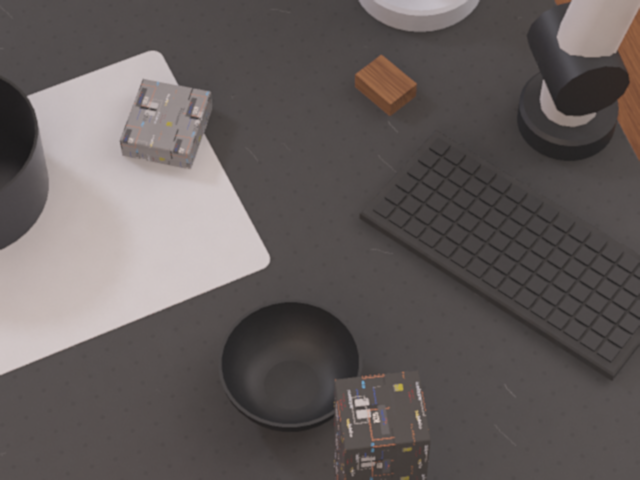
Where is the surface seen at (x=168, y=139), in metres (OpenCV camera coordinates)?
(-0.154, -0.102, 1.801)

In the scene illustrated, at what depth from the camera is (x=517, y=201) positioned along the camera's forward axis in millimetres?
1774

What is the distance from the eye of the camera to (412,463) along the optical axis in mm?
1467

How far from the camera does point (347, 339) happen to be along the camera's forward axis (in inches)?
65.72

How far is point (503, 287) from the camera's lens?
1.721m

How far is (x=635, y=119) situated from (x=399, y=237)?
1283mm

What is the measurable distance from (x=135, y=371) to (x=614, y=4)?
570mm

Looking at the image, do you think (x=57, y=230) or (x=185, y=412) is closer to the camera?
(x=185, y=412)

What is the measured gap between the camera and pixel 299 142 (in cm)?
183.4

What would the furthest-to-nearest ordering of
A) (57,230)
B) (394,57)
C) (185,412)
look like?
(394,57), (57,230), (185,412)

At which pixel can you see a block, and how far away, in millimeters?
(385, 85), 1846 millimeters

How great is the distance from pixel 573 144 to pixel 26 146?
22.08 inches

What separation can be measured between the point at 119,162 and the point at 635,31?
1459 millimetres

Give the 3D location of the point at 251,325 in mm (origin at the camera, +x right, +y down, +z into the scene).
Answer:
(-65, 81, 1681)

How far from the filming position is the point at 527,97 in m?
1.819

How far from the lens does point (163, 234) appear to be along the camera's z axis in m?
1.775

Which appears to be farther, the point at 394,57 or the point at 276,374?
the point at 394,57

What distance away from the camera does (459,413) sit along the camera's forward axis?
166.8 centimetres
